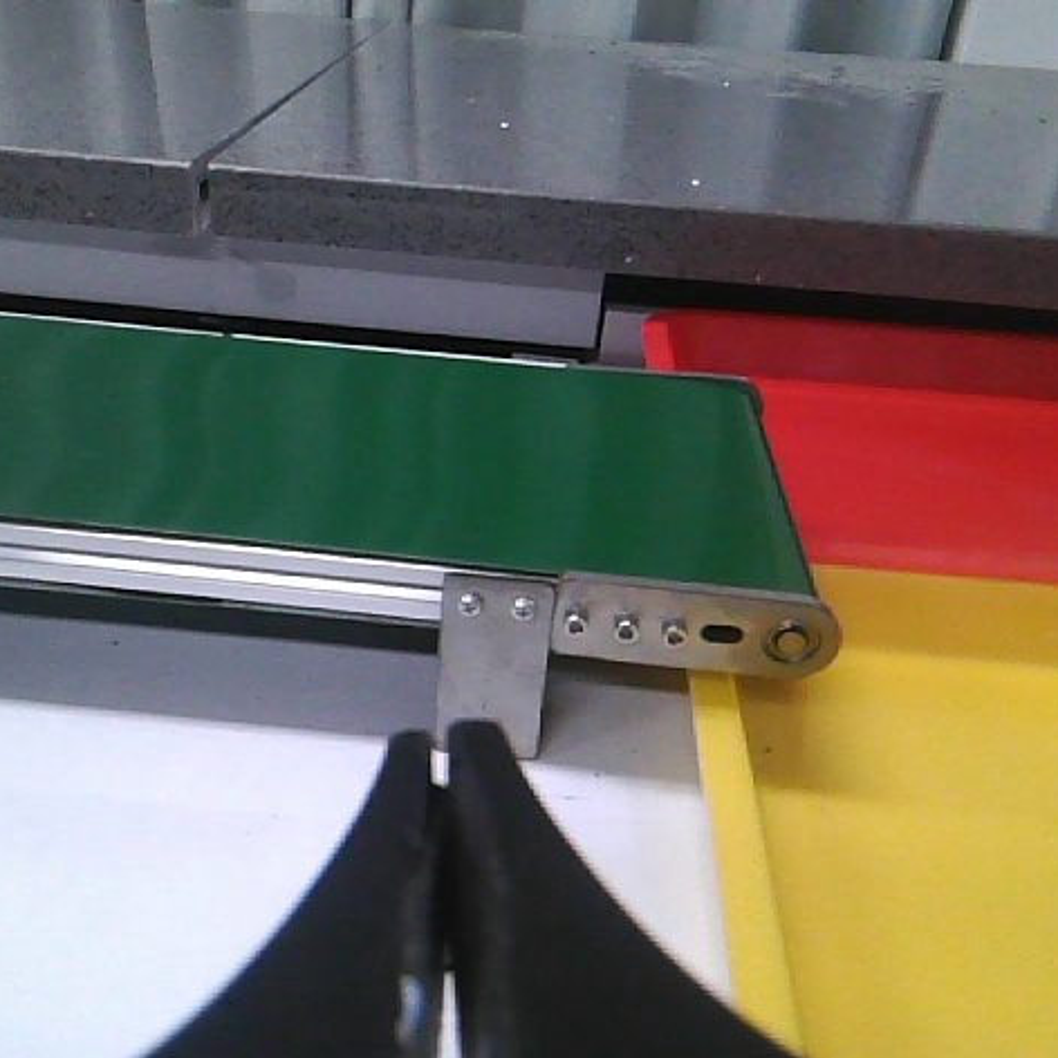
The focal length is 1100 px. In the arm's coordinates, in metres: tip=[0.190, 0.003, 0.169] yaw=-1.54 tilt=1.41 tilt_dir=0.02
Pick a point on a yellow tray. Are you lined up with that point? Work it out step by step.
Yellow tray: pixel (940, 805)
Where the gripper would land if it went straight down: below the image
Gap right in the image: about 0.154 m
Gap up in the image: about 0.168 m
Image right, in the arm's axes = (cos(yaw), sin(yaw)) = (cos(-1.54), sin(-1.54)) = (0.031, -1.000)
Image up, in the arm's axes = (-sin(yaw), cos(yaw)) = (1.000, 0.031)
Move = gap right * image right + gap up * image up = 0.154 * (0.031, -1.000) + 0.168 * (1.000, 0.031) = (0.173, -0.149) m
Target = tip + move = (0.190, 0.003) + (0.173, -0.149) = (0.363, -0.146) m
Length of the move = sqrt(0.173^2 + (-0.149)^2) = 0.228 m
Lined up (within 0.02 m)? 0.228 >= 0.02, so no
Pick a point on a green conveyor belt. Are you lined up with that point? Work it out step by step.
Green conveyor belt: pixel (43, 420)
Where the gripper would land if it went straight down: below the image
Gap right in the image: about -0.141 m
Gap up in the image: about 0.268 m
Image right, in the arm's axes = (cos(yaw), sin(yaw)) = (cos(-1.54), sin(-1.54)) = (0.031, -1.000)
Image up, in the arm's axes = (-sin(yaw), cos(yaw)) = (1.000, 0.031)
Move = gap right * image right + gap up * image up = -0.141 * (0.031, -1.000) + 0.268 * (1.000, 0.031) = (0.264, 0.149) m
Target = tip + move = (0.190, 0.003) + (0.264, 0.149) = (0.454, 0.152) m
Length of the move = sqrt(0.264^2 + 0.149^2) = 0.303 m
Lined up (within 0.02 m)? 0.303 >= 0.02, so no
